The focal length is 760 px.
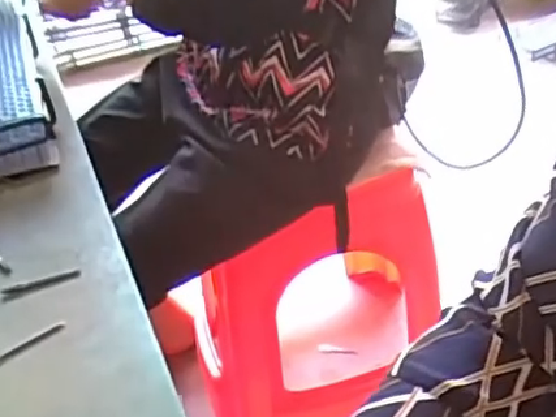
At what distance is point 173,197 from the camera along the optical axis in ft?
3.018

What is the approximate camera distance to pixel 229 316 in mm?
1039

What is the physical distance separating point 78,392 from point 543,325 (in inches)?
14.96

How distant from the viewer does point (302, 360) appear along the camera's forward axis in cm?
143.8

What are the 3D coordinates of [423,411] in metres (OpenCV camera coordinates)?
(0.066, 0.090, 0.341)

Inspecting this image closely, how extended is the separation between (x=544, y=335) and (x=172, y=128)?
82.6 centimetres

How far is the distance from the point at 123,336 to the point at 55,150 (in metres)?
0.317

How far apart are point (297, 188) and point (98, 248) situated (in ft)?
0.963

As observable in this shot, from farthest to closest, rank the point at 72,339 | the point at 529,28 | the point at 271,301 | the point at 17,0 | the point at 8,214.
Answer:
1. the point at 529,28
2. the point at 17,0
3. the point at 271,301
4. the point at 8,214
5. the point at 72,339

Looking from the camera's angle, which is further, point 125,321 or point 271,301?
point 271,301

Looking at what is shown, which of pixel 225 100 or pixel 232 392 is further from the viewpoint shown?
pixel 232 392

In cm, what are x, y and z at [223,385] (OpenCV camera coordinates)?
(-8.0, 26.3, 116.7)

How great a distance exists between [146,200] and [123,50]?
6.331 ft

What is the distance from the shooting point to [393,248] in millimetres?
1103

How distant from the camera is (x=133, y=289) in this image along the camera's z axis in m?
0.698

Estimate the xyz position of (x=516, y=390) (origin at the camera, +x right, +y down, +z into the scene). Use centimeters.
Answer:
(11.1, 8.5, 35.1)

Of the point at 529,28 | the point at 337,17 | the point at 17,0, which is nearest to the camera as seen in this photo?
the point at 337,17

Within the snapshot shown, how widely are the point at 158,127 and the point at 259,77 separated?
248 millimetres

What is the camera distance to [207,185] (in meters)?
0.922

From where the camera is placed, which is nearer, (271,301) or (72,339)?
(72,339)

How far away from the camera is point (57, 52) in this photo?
269.8cm

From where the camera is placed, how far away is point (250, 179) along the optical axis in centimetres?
92.4

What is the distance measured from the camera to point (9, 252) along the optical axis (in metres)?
0.756
